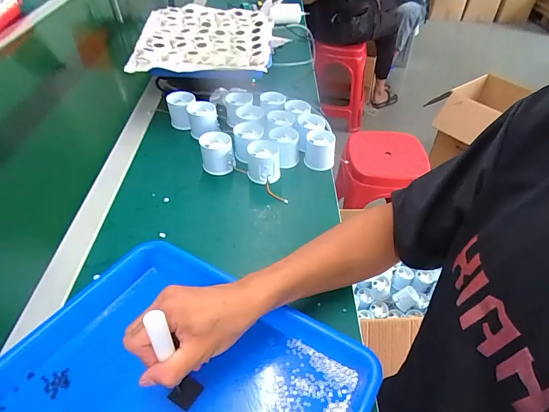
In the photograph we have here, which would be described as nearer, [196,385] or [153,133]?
[196,385]

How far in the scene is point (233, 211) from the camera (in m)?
0.535

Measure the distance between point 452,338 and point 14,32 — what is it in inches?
49.36

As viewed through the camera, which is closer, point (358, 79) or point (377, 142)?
point (377, 142)

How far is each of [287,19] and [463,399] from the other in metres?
1.132

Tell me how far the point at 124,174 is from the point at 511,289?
0.582m

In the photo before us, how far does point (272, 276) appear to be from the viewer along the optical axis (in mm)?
345

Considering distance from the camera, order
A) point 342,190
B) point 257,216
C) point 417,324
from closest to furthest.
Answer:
point 257,216 → point 417,324 → point 342,190

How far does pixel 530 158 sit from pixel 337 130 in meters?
1.726

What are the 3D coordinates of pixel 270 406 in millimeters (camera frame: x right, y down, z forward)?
(-4, 202, 323)

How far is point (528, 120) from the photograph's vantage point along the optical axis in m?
0.225

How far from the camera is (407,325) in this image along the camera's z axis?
689mm

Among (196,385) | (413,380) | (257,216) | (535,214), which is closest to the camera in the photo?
(535,214)

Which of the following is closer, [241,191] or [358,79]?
[241,191]

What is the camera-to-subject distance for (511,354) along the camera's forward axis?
0.645 ft

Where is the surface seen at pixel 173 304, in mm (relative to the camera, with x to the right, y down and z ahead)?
(-86, 87, 302)

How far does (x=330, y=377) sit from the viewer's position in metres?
0.340

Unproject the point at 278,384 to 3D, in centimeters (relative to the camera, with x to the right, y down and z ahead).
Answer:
(0.5, 18.7, 33.7)

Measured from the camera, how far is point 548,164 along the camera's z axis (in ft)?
0.673

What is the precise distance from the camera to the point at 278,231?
0.501 meters

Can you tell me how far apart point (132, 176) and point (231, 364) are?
381 millimetres

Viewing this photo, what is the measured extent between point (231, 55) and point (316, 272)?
0.526 metres

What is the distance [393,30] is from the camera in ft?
5.973
